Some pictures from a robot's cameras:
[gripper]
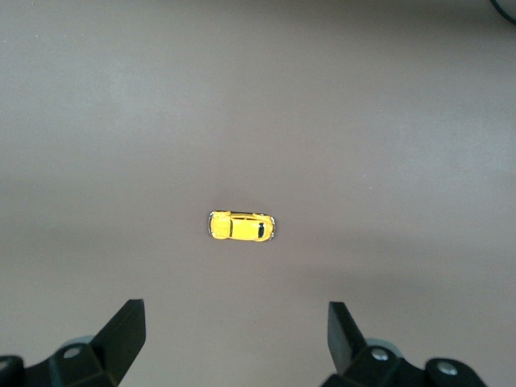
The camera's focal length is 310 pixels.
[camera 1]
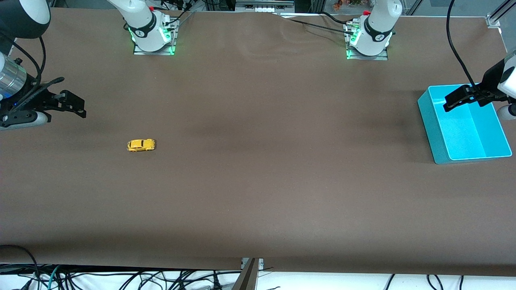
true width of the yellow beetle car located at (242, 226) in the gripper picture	4.5 cm
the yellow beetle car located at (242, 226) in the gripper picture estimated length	10.8 cm
